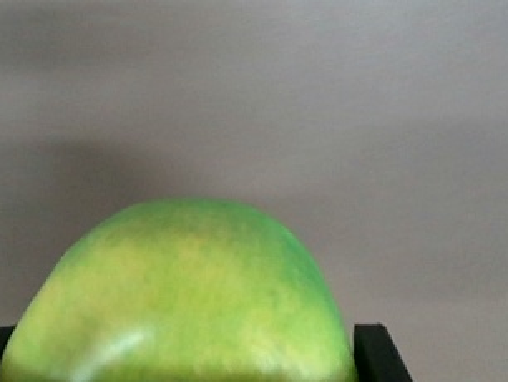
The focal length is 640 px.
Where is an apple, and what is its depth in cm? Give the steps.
Location: (180, 367)
Edges: (5, 352), (351, 352)
Size in pixels = 351 - 5 = 346 px
Actual size ≈ 7.1 cm
Depth = focal length · actual size / size in pixels = 640 · 7.1 / 346 = 13.1 cm
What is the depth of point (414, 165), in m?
0.267
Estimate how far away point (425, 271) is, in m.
0.276
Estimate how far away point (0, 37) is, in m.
0.252
